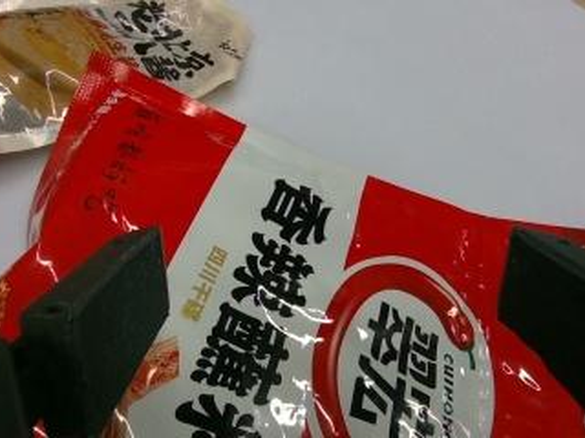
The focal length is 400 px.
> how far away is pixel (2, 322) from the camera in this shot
Pixel (2, 322) sits about 98 mm away.
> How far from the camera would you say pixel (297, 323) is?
Close to 133 mm.
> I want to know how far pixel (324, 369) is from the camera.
Pixel (324, 369) sits about 128 mm away.
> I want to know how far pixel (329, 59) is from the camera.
222 mm.
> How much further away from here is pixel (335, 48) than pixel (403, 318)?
86 mm, approximately.
